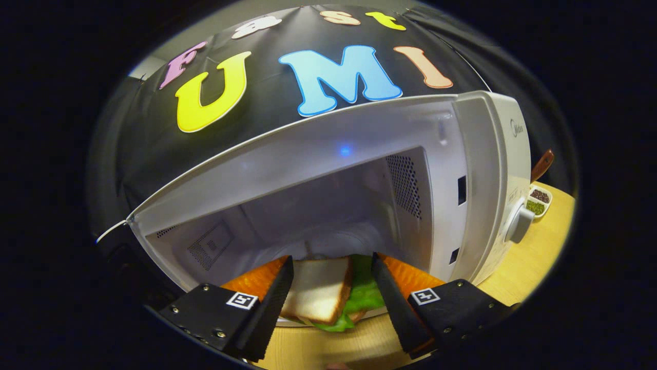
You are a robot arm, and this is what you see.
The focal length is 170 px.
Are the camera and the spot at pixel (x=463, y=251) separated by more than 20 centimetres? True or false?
False
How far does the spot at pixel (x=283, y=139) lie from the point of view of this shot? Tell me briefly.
Roughly 7.0 centimetres.
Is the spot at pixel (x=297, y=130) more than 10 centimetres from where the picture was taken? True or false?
False
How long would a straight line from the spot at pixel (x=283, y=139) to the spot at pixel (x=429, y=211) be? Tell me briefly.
They're about 10.2 centimetres apart.
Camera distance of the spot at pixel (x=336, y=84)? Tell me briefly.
It's about 39.3 centimetres away.
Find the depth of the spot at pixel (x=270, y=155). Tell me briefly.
Roughly 7.2 centimetres from the viewpoint.
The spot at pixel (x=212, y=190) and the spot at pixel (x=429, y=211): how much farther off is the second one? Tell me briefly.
Something like 2.3 centimetres.
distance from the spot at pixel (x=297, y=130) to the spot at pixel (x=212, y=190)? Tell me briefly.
I'd say 5.9 centimetres.
